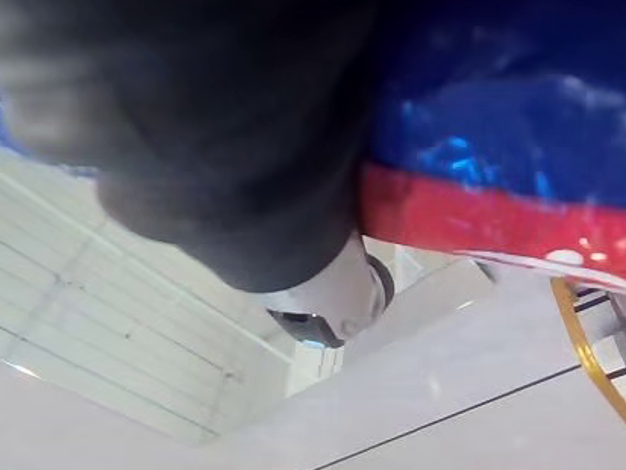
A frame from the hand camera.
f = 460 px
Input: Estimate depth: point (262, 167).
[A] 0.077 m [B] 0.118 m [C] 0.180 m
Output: [A]
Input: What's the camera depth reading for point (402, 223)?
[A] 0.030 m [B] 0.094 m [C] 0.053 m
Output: [B]
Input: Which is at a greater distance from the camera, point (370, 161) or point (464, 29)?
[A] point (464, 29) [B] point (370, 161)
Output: [B]
